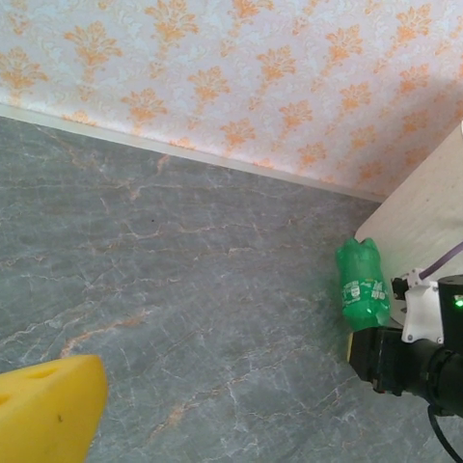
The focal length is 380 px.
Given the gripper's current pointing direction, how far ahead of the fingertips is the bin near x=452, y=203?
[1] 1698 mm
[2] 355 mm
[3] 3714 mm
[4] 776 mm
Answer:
[2] 355 mm
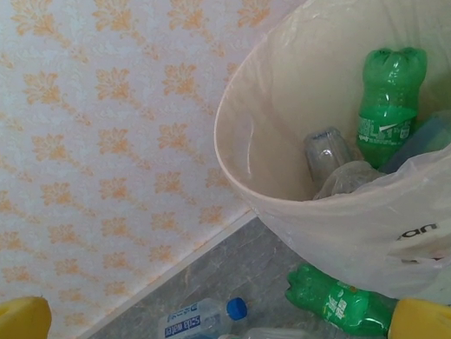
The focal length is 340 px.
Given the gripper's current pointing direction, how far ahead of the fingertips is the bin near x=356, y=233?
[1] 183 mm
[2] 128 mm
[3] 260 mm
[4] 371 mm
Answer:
[2] 128 mm
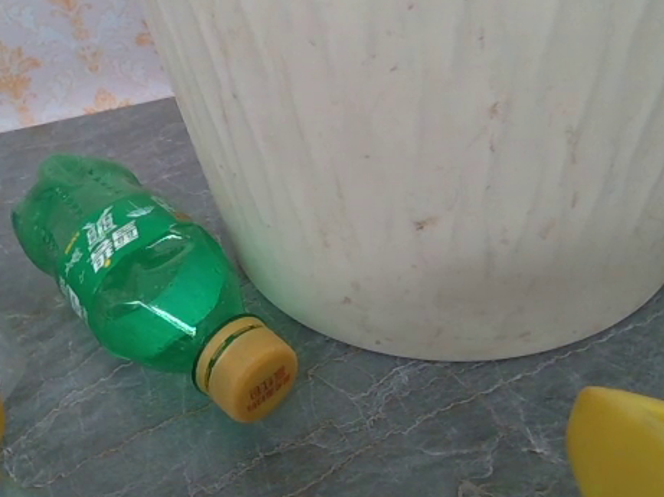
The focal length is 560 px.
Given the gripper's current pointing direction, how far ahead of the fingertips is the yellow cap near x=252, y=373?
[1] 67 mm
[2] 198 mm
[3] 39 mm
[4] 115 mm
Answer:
[1] 67 mm
